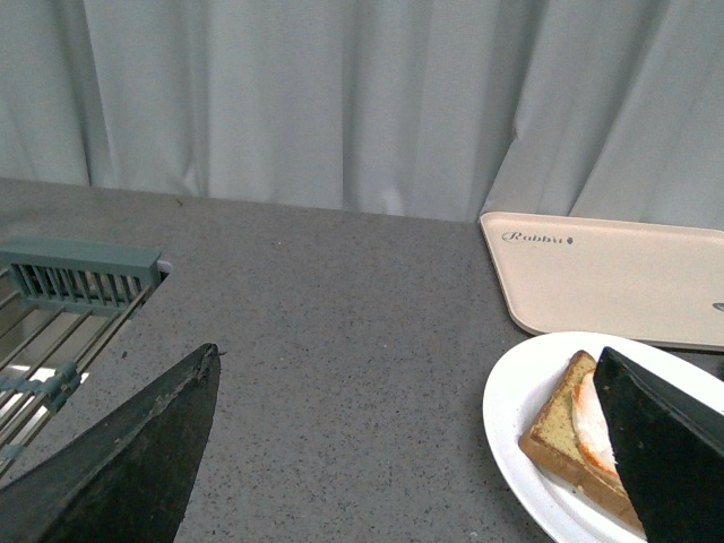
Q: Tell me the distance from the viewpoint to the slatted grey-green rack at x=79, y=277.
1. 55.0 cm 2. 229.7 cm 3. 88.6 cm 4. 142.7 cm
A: 1
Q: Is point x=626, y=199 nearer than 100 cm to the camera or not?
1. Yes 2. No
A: 1
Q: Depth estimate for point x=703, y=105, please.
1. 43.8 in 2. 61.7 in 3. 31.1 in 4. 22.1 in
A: 4
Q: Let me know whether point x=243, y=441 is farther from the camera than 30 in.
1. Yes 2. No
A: 2
